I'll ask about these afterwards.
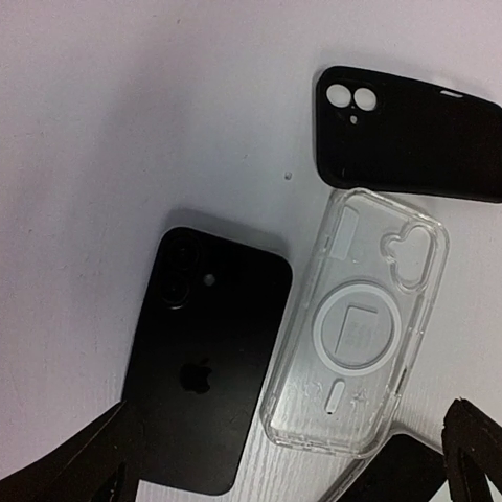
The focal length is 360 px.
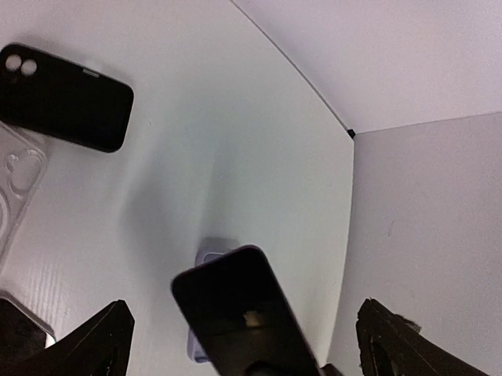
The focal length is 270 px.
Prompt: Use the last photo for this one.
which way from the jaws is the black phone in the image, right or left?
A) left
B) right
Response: A) left

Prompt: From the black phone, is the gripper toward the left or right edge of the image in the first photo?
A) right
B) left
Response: B) left

